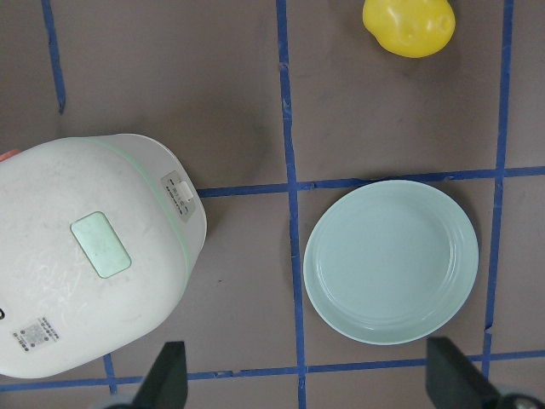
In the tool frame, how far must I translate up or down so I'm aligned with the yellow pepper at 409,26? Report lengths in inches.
8.2 inches up
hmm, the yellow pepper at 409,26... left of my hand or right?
Right
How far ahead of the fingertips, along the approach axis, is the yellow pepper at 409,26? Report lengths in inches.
~9.3 inches
